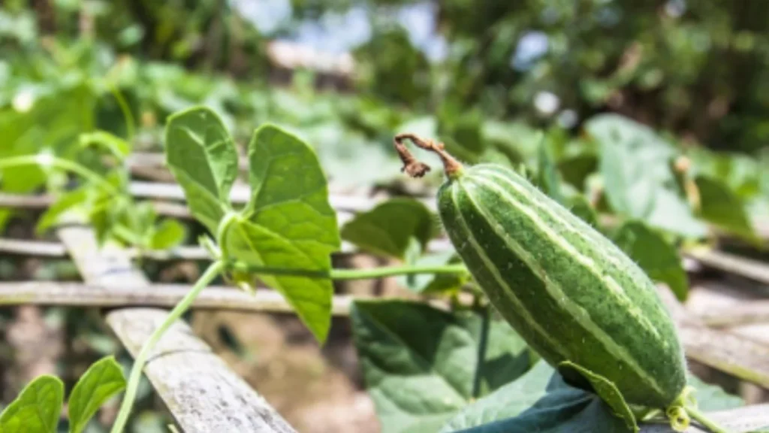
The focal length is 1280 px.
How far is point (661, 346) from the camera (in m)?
0.326
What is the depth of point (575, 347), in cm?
32.2
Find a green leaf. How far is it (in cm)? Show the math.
Pixel: (288, 223)
Edge pixels: (268, 125), (319, 340)
Size in the image = √((319 - 268)² + (340 - 125)²) = 221 px
Real size ≈ 6.5 cm
Distance from the camera = focal length × real size / size in the image = 1280 × 6.5 / 221 = 37.6 cm
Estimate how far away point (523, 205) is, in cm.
32.5
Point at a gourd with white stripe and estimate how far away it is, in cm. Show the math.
Pixel: (559, 280)
Edge pixels: (403, 134), (680, 394)
Size in the image = √((680 - 403)² + (394 - 134)²) = 380 px
Real size ≈ 9.6 cm
Distance from the camera = focal length × real size / size in the image = 1280 × 9.6 / 380 = 32.3 cm
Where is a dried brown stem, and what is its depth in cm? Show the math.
Pixel: (425, 145)
Edge pixels: (393, 144), (461, 168)
Size in the image = √((461 - 393)² + (168 - 144)²) = 72 px
Real size ≈ 1.9 cm
Distance from the camera = focal length × real size / size in the image = 1280 × 1.9 / 72 = 33.8 cm
